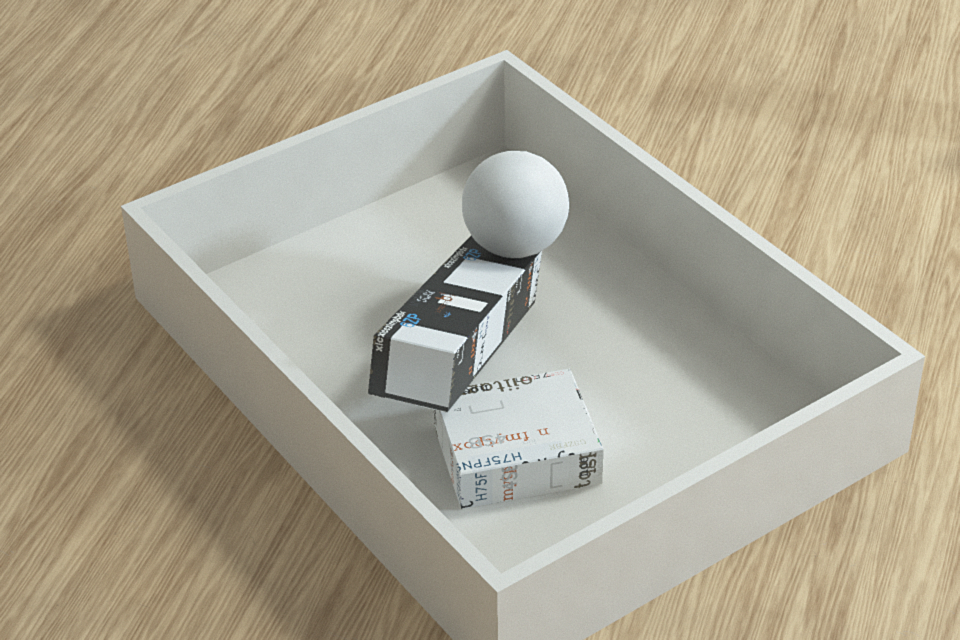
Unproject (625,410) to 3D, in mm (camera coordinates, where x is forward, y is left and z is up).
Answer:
(1199, -88, -55)

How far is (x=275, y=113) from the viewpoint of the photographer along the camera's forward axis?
1.451m

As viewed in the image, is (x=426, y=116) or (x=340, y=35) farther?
(x=340, y=35)

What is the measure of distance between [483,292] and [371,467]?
0.163 metres

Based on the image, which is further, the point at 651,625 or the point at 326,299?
the point at 326,299

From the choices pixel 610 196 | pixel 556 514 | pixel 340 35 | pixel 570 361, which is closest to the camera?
pixel 556 514

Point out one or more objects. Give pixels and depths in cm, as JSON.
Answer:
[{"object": "box", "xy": [519, 439], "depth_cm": 113.9}]

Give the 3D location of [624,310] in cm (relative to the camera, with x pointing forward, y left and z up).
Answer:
(127.1, -9.3, 0.6)

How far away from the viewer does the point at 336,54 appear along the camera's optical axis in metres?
1.510

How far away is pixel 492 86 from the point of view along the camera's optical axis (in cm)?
137.2

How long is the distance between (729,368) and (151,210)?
375 mm

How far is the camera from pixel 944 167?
1389 mm

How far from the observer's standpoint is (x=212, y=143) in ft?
4.669

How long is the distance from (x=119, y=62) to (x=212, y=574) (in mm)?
538

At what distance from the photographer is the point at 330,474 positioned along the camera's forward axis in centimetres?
112.3

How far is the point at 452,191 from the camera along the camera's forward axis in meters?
1.370

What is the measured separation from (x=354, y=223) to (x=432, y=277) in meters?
0.162

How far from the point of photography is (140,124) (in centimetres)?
144.2
